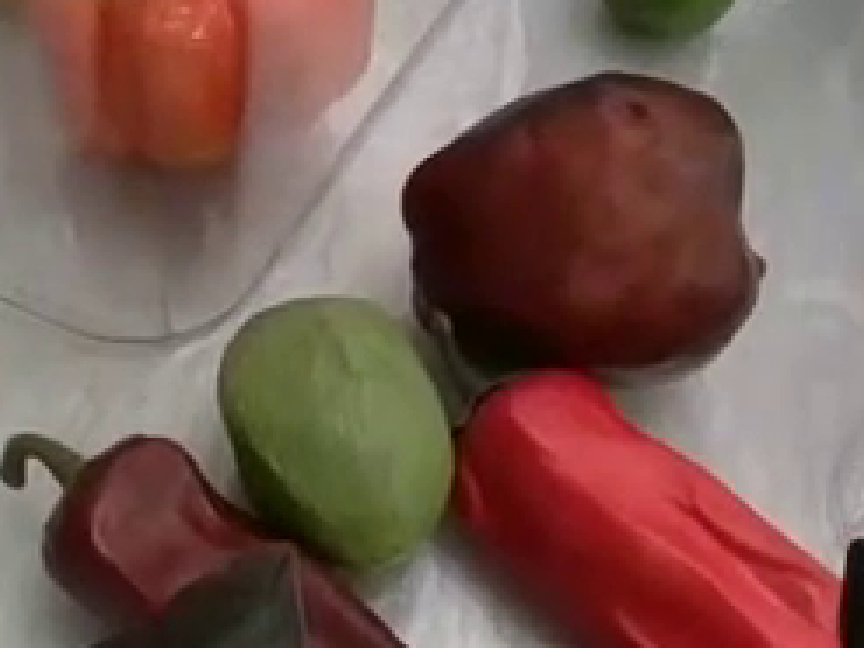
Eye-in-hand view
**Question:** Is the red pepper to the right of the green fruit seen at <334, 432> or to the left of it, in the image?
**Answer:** right

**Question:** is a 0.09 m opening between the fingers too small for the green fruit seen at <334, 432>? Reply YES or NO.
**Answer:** NO

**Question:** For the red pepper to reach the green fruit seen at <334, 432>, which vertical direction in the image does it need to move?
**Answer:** up

